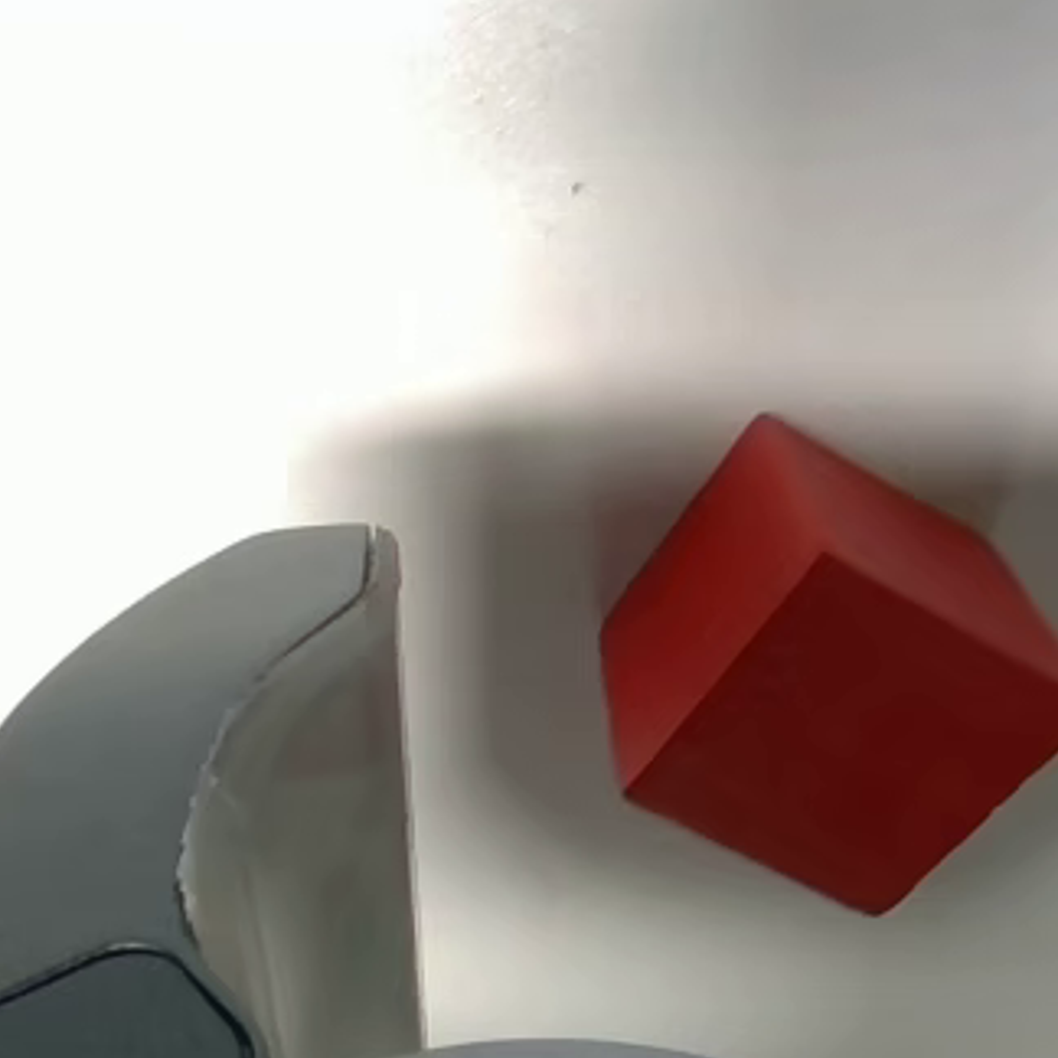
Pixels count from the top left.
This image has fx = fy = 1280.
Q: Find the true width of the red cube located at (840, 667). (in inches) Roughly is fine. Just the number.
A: 2
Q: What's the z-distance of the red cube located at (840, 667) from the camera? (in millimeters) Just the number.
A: 145
